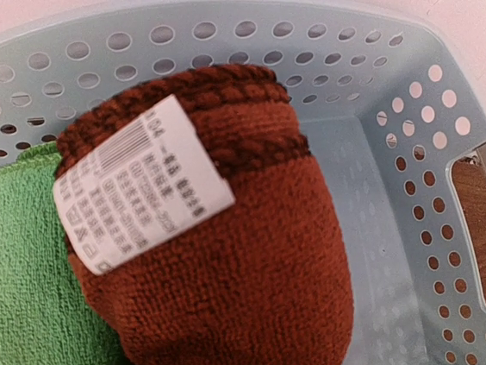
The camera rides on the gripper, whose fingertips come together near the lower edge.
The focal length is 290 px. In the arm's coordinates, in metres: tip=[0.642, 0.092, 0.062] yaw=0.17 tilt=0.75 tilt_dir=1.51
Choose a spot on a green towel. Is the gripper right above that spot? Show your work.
Green towel: pixel (51, 358)
Going straight down, the gripper lands at: (256, 362)
Error right in the picture: about -0.059 m
Error up in the picture: about 0.004 m
Picture right, in the arm's axes = (cos(yaw), sin(yaw)) = (cos(0.17), sin(0.17)) = (0.986, 0.169)
Picture up, in the arm's axes = (-sin(yaw), cos(yaw)) = (-0.169, 0.986)
Move = error right * picture right + error up * picture up = -0.059 * (0.986, 0.169) + 0.004 * (-0.169, 0.986) = (-0.059, -0.006) m
New position = tip + move = (0.642, 0.092) + (-0.059, -0.006) = (0.583, 0.086) m
Length of the move = sqrt((-0.059)^2 + (-0.006)^2) = 0.059 m
Lined up (within 0.02 m)? 0.059 >= 0.02, so no
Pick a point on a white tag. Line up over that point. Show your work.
White tag: pixel (148, 185)
Going straight down, the gripper lands at: (256, 362)
Error right in the picture: about -0.031 m
Error up in the picture: about 0.045 m
Picture right, in the arm's axes = (cos(yaw), sin(yaw)) = (cos(0.17), sin(0.17)) = (0.986, 0.169)
Picture up, in the arm's axes = (-sin(yaw), cos(yaw)) = (-0.169, 0.986)
Move = error right * picture right + error up * picture up = -0.031 * (0.986, 0.169) + 0.045 * (-0.169, 0.986) = (-0.038, 0.039) m
New position = tip + move = (0.642, 0.092) + (-0.038, 0.039) = (0.604, 0.131) m
Length of the move = sqrt((-0.038)^2 + 0.039^2) = 0.054 m
Already lined up (within 0.02 m)? 0.054 >= 0.02, so no
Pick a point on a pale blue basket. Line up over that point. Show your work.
Pale blue basket: pixel (369, 73)
Going straight down, the gripper lands at: (256, 362)
Error right in the picture: about 0.060 m
Error up in the picture: about 0.128 m
Picture right, in the arm's axes = (cos(yaw), sin(yaw)) = (cos(0.17), sin(0.17)) = (0.986, 0.169)
Picture up, in the arm's axes = (-sin(yaw), cos(yaw)) = (-0.169, 0.986)
Move = error right * picture right + error up * picture up = 0.060 * (0.986, 0.169) + 0.128 * (-0.169, 0.986) = (0.038, 0.136) m
New position = tip + move = (0.642, 0.092) + (0.038, 0.136) = (0.680, 0.228) m
Length of the move = sqrt(0.038^2 + 0.136^2) = 0.141 m
Already lined up (within 0.02 m)? 0.141 >= 0.02, so no
